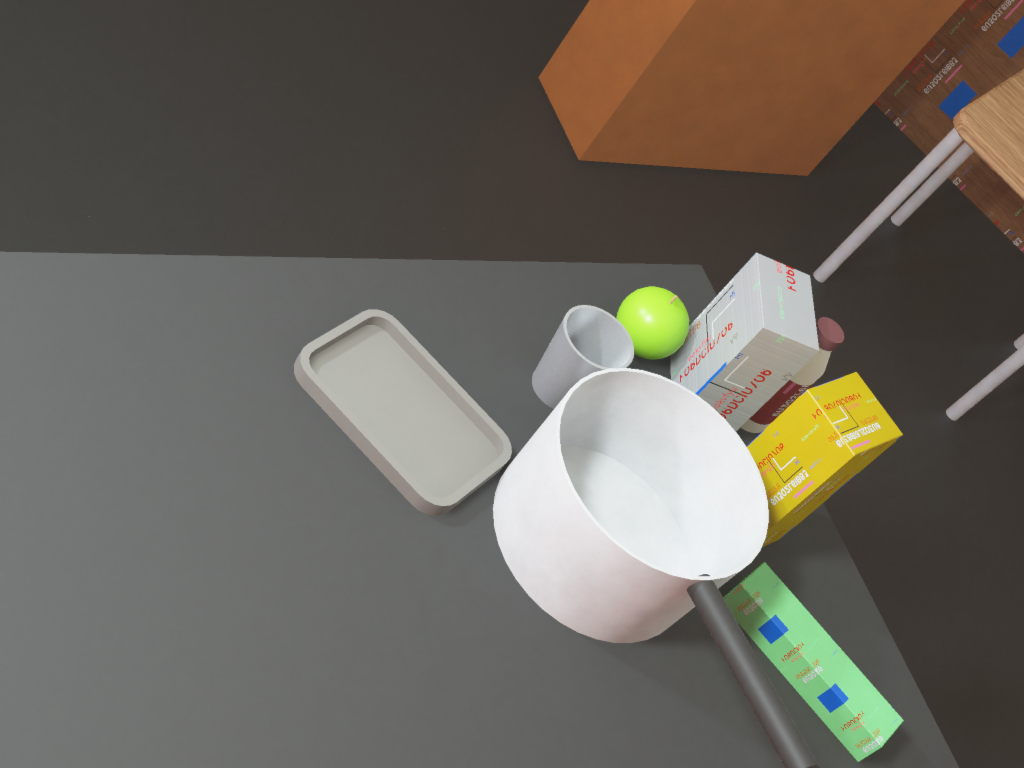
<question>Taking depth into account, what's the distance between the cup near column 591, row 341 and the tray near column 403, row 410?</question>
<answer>The 3D distance between the cup near column 591, row 341 and the tray near column 403, row 410 comes to 0.20 meters.</answer>
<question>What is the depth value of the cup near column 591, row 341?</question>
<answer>The z-distance from the camera to the cup near column 591, row 341 is 1.35 meters.</answer>
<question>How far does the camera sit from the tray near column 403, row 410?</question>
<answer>The distance between the lens and the tray near column 403, row 410 is 1.25 meters.</answer>
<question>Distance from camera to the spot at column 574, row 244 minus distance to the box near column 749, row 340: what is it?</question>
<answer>Subtracting the depth of the box near column 749, row 340 from that of the spot at column 574, row 244 gives 1.38 meters.</answer>
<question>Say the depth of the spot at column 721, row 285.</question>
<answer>The spot at column 721, row 285 is at a depth of 2.83 meters.</answer>
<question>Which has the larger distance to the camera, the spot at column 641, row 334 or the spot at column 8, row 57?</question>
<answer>Of the spot at column 641, row 334 and the spot at column 8, row 57, the camera is farther from the spot at column 8, row 57.</answer>
